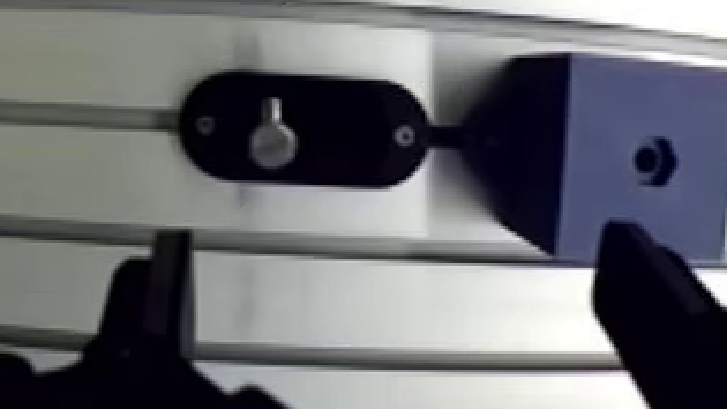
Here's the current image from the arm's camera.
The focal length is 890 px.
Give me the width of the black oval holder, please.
I'd say 44 mm.
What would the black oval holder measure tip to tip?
It comes to about 108 mm.
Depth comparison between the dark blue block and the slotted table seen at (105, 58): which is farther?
The slotted table, by depth.
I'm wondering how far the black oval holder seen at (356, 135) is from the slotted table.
Somewhere around 110 mm.
